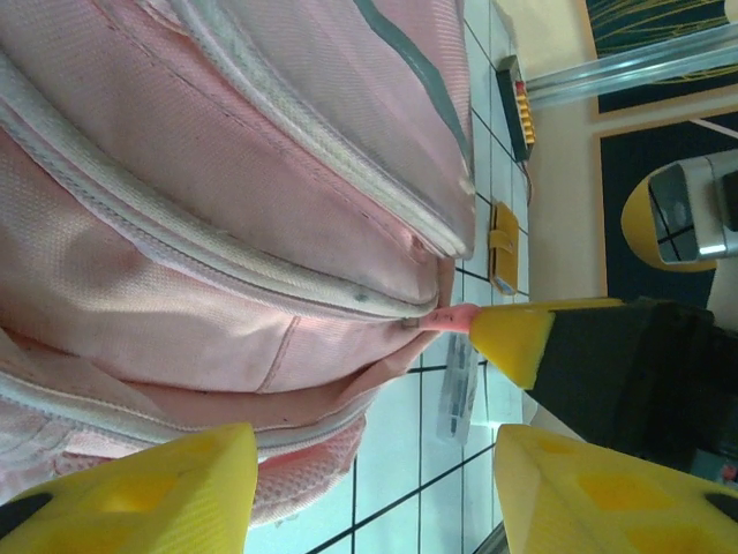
depth of the spot at pixel (42, 268) (centimeters)	8.9
closer: the spot at pixel (407, 395) or the spot at pixel (245, 124)	spot at pixel (245, 124)
closer to viewer the bag at (231, 231) vs the spot at pixel (648, 426)	bag at (231, 231)
the spot at pixel (291, 164) z-depth (centimeters)	12.1
the spot at pixel (51, 91) distance from viewpoint (centimeters)	7.6
the spot at pixel (560, 222) depth (from camera) (centimeters)	79.1
point-to-point distance the spot at pixel (407, 395)–the spot at pixel (42, 268) (centimeters)	31.6
